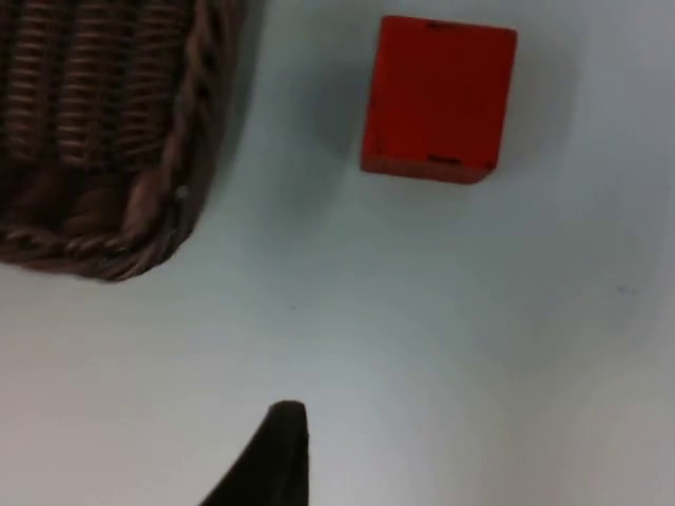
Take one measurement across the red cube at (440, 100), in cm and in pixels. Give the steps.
True size ~ 4.8 cm
Edge pixels: (370, 90), (505, 110)
Size in the image = sqrt((505 - 370)**2 + (110 - 90)**2) = 136 px
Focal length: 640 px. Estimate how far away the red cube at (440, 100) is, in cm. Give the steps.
Depth = focal length * true size / size in the image = 640 * 4.8 / 136 = 22.6 cm
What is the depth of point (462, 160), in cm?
22.7
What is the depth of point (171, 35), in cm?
26.6
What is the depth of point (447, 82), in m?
0.226
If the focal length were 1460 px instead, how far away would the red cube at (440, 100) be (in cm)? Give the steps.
Depth = focal length * true size / size in the image = 1460 * 4.8 / 136 = 51.5 cm
